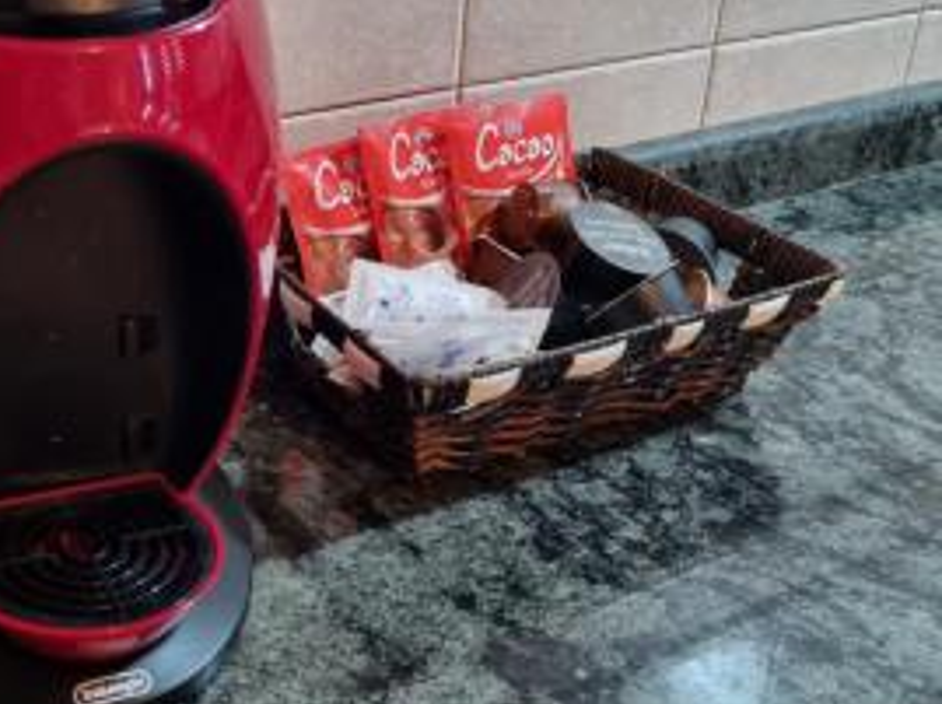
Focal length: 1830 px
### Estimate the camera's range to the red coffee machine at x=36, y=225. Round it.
Close to 54 cm.

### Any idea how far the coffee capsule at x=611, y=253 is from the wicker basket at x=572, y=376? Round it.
~7 cm

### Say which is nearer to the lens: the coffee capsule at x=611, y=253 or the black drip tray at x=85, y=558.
It looks like the black drip tray is nearer.

